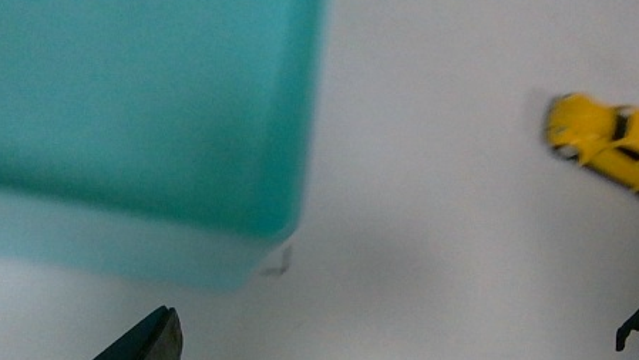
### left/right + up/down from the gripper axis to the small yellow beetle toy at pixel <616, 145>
Shift 168 millimetres right and 91 millimetres down.

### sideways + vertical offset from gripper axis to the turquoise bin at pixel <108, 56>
You'd move 148 millimetres left and 27 millimetres down.

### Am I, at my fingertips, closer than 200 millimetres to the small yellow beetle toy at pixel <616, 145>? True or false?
False

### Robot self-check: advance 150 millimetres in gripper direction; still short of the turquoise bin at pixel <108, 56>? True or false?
True

